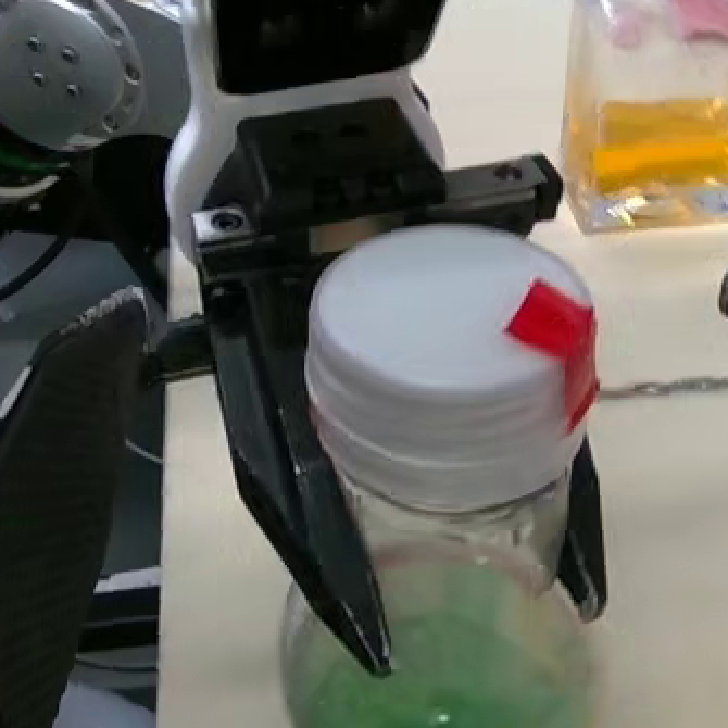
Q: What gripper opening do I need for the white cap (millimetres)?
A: Around 31 millimetres across.
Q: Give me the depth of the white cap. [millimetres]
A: Approximately 95 millimetres.
